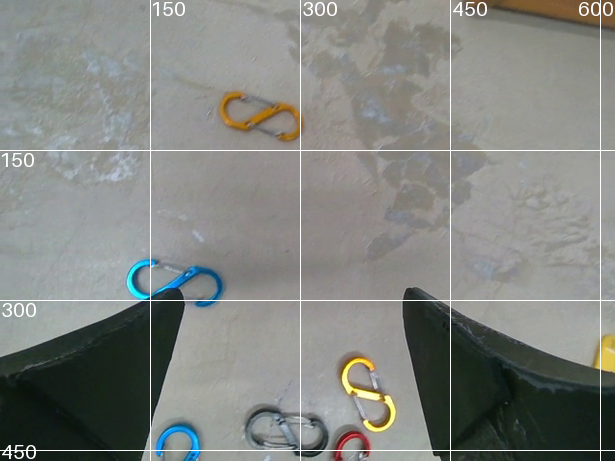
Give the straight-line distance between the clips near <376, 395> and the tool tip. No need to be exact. The distance from the fingertips to the clips near <376, 395> is 0.13 meters.
